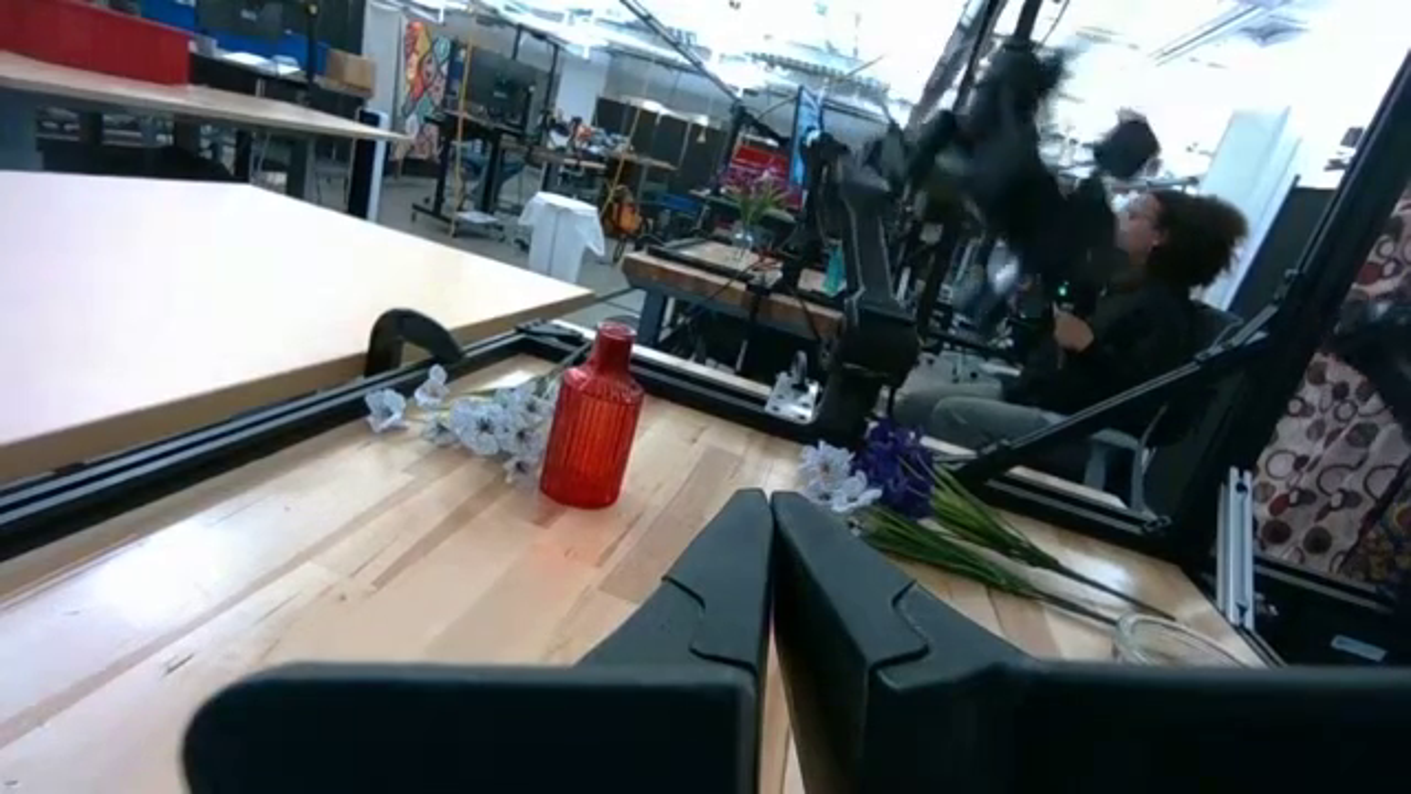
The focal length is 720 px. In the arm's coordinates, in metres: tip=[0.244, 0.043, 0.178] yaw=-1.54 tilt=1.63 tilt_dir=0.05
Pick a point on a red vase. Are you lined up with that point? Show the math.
Red vase: pixel (589, 420)
Where the gripper would land if it went straight down: below the picture
Gap right in the picture ≈ -0.068 m
Gap up in the picture ≈ 0.366 m
Picture right, in the arm's axes = (cos(yaw), sin(yaw)) = (cos(-1.54), sin(-1.54)) = (0.031, -1.000)
Picture up, in the arm's axes = (-sin(yaw), cos(yaw)) = (1.000, 0.031)
Move = gap right · picture right + gap up · picture up = -0.068 · (0.031, -1.000) + 0.366 · (1.000, 0.031) = (0.364, 0.079) m
New position = tip + move = (0.244, 0.043) + (0.364, 0.079) = (0.608, 0.122) m
Length of the move = √(0.364² + 0.079²) = 0.372 m
Lined up (within 0.02 m)? 0.372 ≥ 0.02, so no
